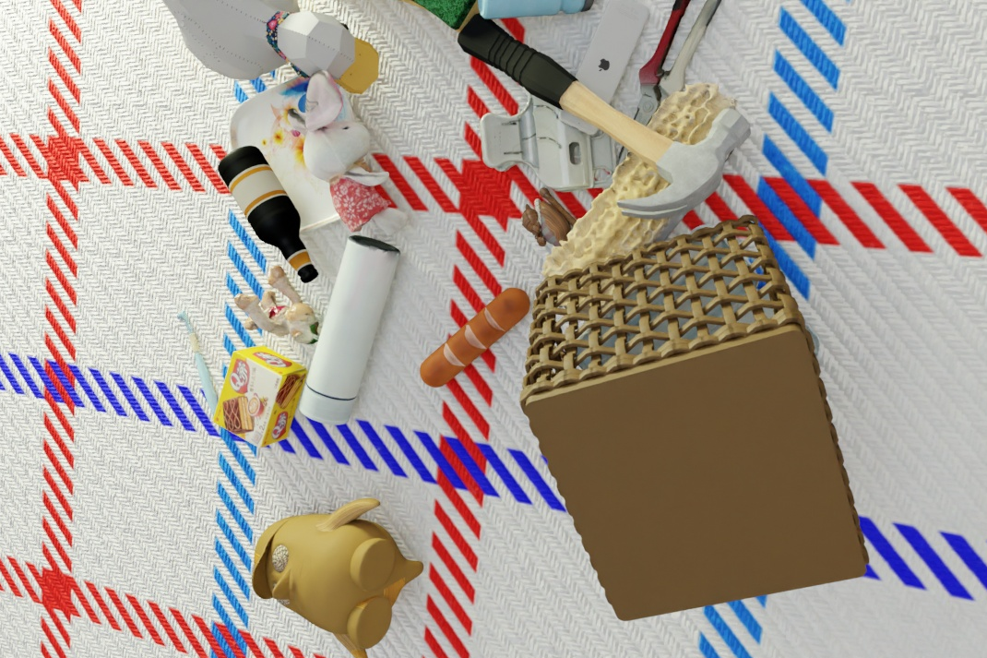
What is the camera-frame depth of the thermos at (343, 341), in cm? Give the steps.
Edges: (377, 240), (320, 423)
True size parallel to the image plane: about 23.5 cm
Size in the image = sqrt((377 - 320)^2 + (423 - 240)^2) = 192 px
Focal length: about 850 px
Distance = focal length * true size / size in the image = 850 * 23.5 / 192 = 104.0 cm
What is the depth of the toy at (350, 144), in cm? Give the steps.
Edges: (307, 80), (403, 226)
True size parallel to the image plane: about 20.1 cm
Size in the image = sqrt((403 - 307)^2 + (226 - 80)^2) = 175 px
Distance = focal length * true size / size in the image = 850 * 20.1 / 175 = 97.6 cm
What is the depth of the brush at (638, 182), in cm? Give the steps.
Edges: (708, 83), (561, 275)
True size parallel to the image plane: about 24.7 cm
Size in the image = sqrt((708 - 561)^2 + (275 - 83)^2) = 242 px
Distance = focal length * true size / size in the image = 850 * 24.7 / 242 = 86.8 cm
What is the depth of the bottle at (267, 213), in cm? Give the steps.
Edges: (232, 150), (312, 280)
True size parallel to the image plane: about 18.8 cm
Size in the image = sqrt((312 - 232)^2 + (280 - 150)^2) = 153 px
Distance = focal length * true size / size in the image = 850 * 18.8 / 153 = 104.4 cm
